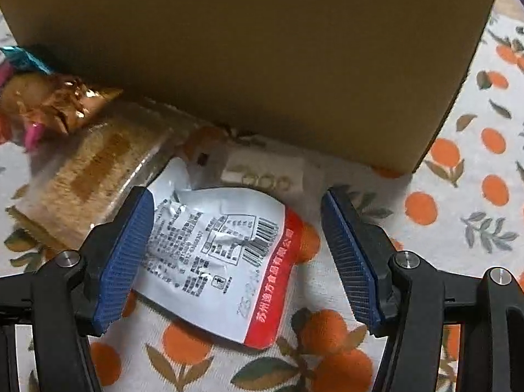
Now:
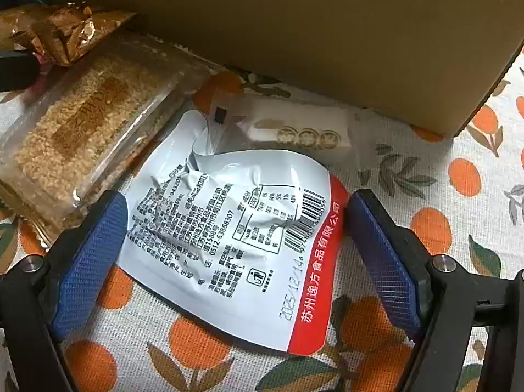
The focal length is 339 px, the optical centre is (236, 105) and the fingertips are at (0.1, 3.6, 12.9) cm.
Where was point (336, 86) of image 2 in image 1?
[303, 136]
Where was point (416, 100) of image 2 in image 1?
[372, 144]
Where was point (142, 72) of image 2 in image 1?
[140, 129]
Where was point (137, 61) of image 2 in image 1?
[136, 120]
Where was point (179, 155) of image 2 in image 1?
[166, 192]
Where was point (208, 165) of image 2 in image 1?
[186, 198]
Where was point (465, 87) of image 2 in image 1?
[415, 128]
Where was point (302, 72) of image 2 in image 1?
[273, 125]
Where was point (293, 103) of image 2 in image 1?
[262, 152]
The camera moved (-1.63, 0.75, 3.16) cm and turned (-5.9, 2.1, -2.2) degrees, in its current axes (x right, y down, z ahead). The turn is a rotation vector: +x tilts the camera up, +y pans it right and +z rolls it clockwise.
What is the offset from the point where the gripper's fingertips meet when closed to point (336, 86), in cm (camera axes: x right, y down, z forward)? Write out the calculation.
Match in image 1: (303, 136)
Lens distortion: small
Without the rotation = (303, 136) rotated by (5.9, -2.1, 2.2) degrees = (289, 103)
Disparity in x = 289 - 336 = -47 px
Pixels from centre = 289 - 236 = 53 px
Depth = (focal length × move right - pixels from centre × move ahead) / disparity = (339 × (-1.63) - 53 × 3.16) / (-47) = (-552.57 - 167.48) / (-47) = -720.05 / (-47) = 15.3 cm
Right of the camera = (x - centre x) × depth / focal length = (336 - 236) × 15.3 / 339 = 4.5 cm
Down from the camera = (y - centre y) × depth / focal length = (86 - 105) × 15.3 / 339 = -0.9 cm
From the fingertips = (right, down, depth) - fingertips = (4.5, -0.9, 15.3) - (0.1, 3.6, 12.9) = (4.4, -4.5, 2.4) cm
Between the fingers? no
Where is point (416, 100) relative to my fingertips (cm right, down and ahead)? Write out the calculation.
Match in image 1: (372, 144)
Lens distortion: too large to triangulate
Depth ≈ 13.0 cm
Right of the camera ≈ 7.7 cm
Down from the camera ≈ -0.2 cm
From the fingertips = (right, down, depth) - fingertips = (7.7, -0.2, 13.0) - (0.1, 3.6, 12.9) = (7.6, -3.8, 0.1) cm
Between the fingers? no
